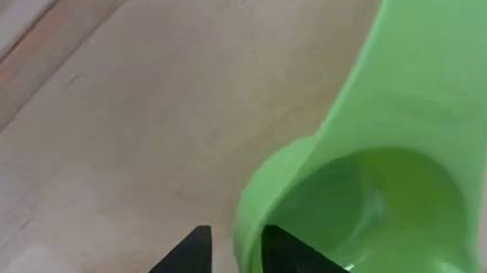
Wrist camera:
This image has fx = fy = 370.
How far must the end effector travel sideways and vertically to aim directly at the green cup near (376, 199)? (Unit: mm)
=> right: 47 millimeters, up: 6 millimeters
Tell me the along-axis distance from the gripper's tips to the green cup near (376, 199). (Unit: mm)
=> roughly 18 millimeters
